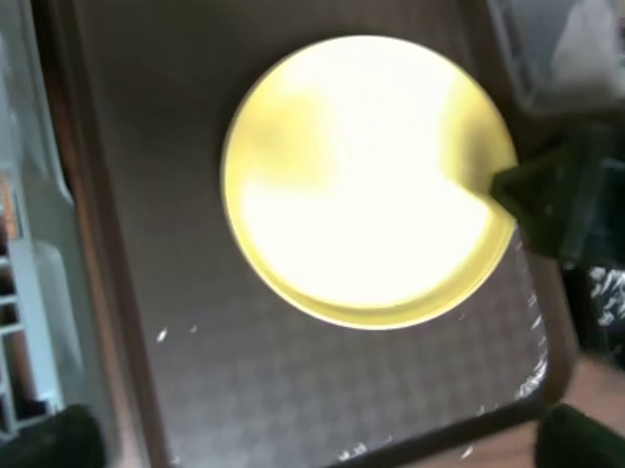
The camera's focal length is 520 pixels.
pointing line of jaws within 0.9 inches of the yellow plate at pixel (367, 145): no
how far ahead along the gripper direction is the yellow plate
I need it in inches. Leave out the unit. 11.0
